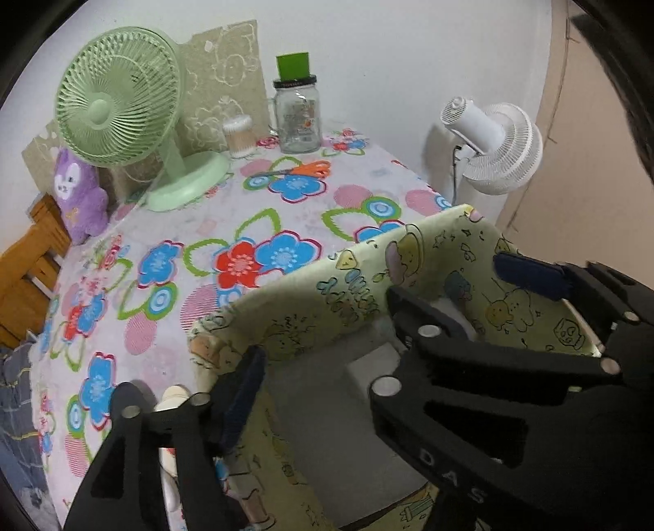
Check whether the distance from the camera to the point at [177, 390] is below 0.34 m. yes
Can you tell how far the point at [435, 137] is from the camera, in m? approximately 0.622 m
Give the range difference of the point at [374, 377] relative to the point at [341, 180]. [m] approximately -0.184 m
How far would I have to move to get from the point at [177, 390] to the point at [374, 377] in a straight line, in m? approximately 0.164 m
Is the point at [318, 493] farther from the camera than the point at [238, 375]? yes
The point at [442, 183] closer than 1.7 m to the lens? yes
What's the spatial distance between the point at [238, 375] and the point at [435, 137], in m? approximately 0.806 m
